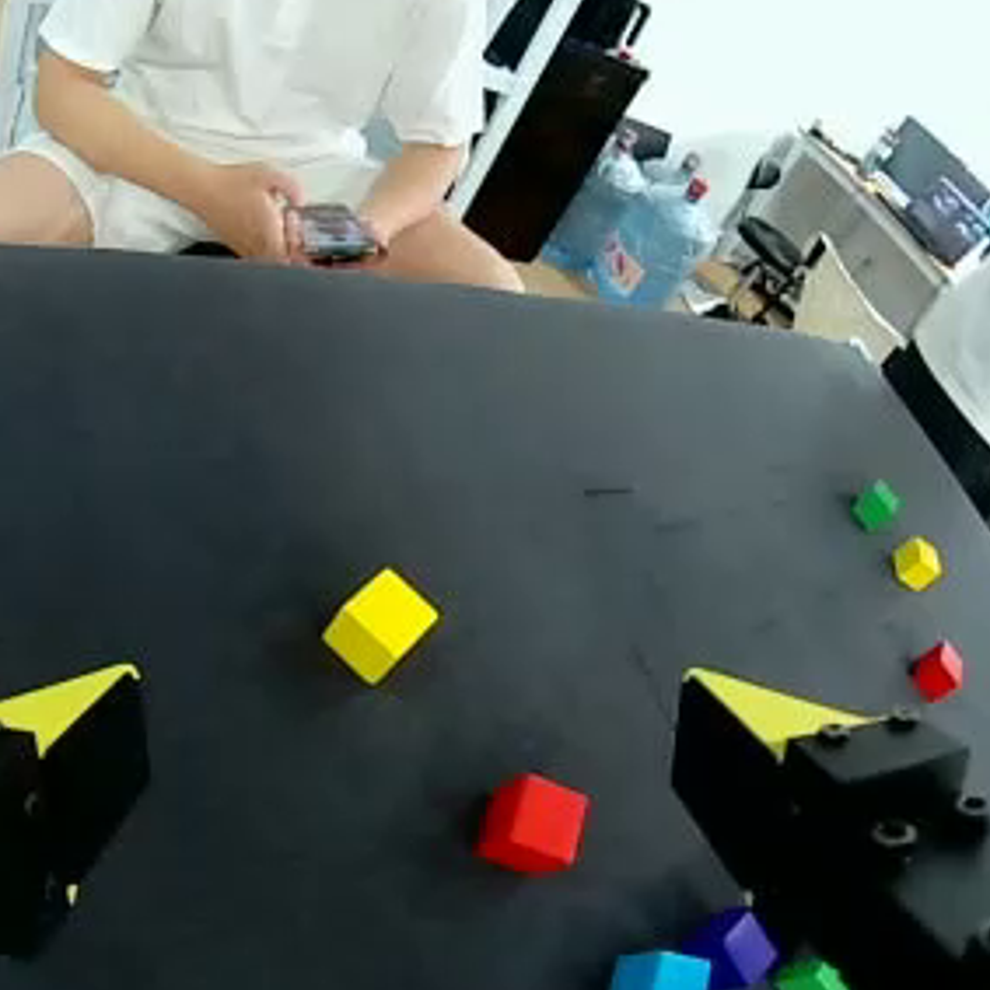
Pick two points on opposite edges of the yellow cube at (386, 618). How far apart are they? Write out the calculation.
Physical size ≈ 4.2 cm
Opposite edges: (343, 662), (415, 590)
Apparent size = √((415 - 343)² + (662 - 590)²) = 102 px
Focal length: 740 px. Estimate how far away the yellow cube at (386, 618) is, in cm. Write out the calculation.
Depth = focal length · physical size / apparent size = 740 · 4.2 / 102 = 30.5 cm
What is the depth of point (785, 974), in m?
0.24
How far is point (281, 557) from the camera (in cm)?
31.9
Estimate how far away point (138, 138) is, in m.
0.76
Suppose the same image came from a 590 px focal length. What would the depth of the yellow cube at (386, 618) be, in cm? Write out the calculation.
Depth = focal length · physical size / apparent size = 590 · 4.2 / 102 = 24.3 cm
